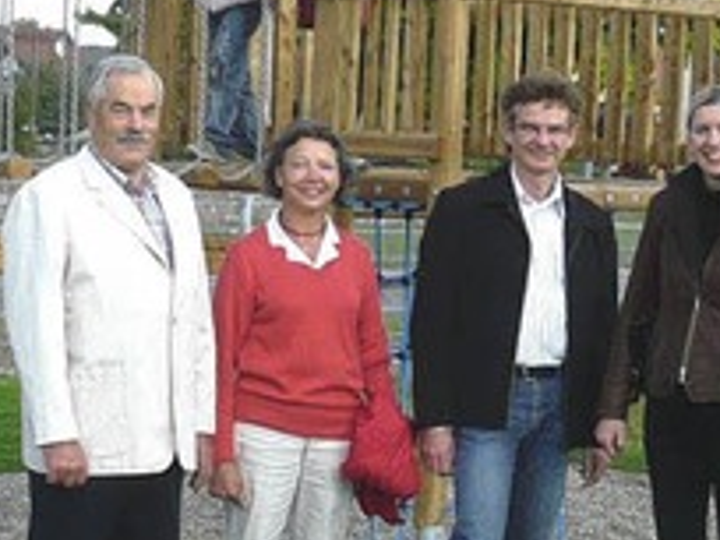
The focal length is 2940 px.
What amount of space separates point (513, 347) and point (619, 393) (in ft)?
1.14

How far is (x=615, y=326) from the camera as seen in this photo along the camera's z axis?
28.4 feet

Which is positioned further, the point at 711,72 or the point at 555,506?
the point at 711,72

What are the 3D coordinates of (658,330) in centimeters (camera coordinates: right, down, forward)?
(85, 17, 839)

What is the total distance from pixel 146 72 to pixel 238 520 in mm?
1353

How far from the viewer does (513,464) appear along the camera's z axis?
8660mm

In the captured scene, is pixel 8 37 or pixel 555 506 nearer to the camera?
pixel 555 506

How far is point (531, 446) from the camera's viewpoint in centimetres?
865

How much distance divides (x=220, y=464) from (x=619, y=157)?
5.07 metres

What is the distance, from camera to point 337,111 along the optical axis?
12.7 m

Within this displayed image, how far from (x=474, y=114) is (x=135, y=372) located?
4511 millimetres

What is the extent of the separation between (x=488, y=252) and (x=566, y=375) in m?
0.43

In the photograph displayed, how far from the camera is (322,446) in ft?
28.3

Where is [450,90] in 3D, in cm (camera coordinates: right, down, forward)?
(37, -75, 1227)

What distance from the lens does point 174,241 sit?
8482mm

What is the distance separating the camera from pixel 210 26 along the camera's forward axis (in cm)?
1319

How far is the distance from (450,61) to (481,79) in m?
0.33

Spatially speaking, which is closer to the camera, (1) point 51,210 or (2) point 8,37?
(1) point 51,210

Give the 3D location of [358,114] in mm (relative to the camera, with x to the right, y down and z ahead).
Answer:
(-8, -672, 12729)

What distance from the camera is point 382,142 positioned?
41.3ft

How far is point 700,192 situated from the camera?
331 inches
